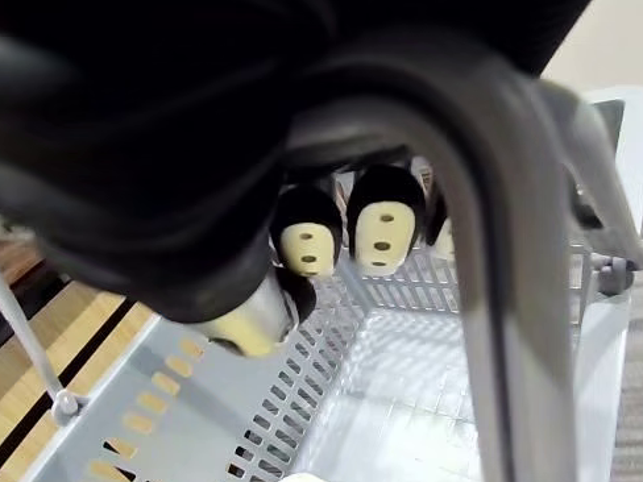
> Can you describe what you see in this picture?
A dark robotic hand with pale fingertips reaches over a light grey plastic container with slotted sides, with wooden slats visible at the left.
> Depth reading at the basket at column 399, row 401? Give it in cm. Tell me briefly.
That's 33.1 cm.
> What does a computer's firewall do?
It monitors network traffic and blocks connections that its rules don't allow.
> Is the camera closer to the spot at pixel column 523, row 285 than to the spot at pixel column 334, row 253?
Yes.
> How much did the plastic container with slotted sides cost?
I can't tell from a photo.
> Is the camera closer to the spot at pixel column 237, row 422 than to the spot at pixel column 492, row 465?
No.
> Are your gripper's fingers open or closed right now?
My fingers look at least partly open, with their pale tips spread apart and nothing clearly held between them.
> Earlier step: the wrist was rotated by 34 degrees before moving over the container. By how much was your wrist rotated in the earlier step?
It was rotated by 34 degrees.
